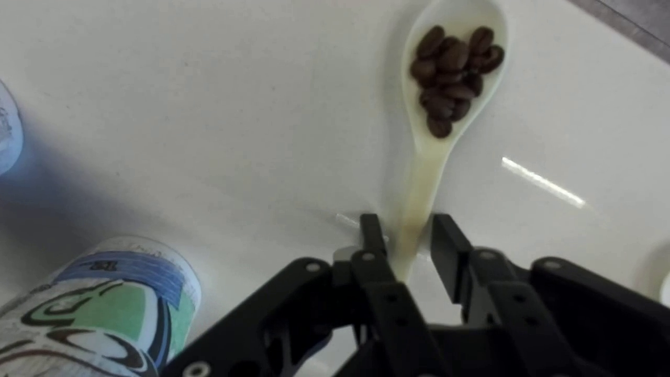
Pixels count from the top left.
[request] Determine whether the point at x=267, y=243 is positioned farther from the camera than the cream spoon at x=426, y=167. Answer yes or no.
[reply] Yes.
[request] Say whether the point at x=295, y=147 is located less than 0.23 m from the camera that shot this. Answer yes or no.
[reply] Yes.
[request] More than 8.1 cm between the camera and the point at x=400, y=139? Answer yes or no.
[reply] Yes.
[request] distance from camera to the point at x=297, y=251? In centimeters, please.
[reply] 18.3 cm.
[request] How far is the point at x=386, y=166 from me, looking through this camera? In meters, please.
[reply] 0.162 m.
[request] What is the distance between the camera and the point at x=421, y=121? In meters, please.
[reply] 0.143 m.
